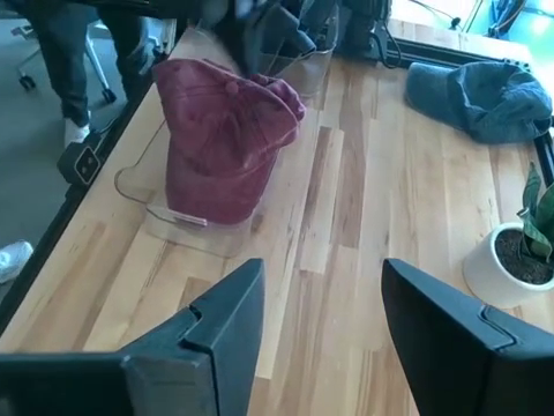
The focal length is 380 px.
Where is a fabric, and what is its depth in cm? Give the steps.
Position in the image: (232, 114)
Edges: (197, 218), (233, 74)
Apparent size = √((233 - 197)² + (218 - 74)²) = 148 px
Real size ≈ 19.8 cm
Depth = focal length · real size / apparent size = 380 · 19.8 / 148 = 50.8 cm
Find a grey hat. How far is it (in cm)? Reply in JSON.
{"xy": [484, 97], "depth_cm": 70.0}
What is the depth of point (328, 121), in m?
0.68
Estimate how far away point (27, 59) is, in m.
1.91
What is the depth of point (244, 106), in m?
0.48
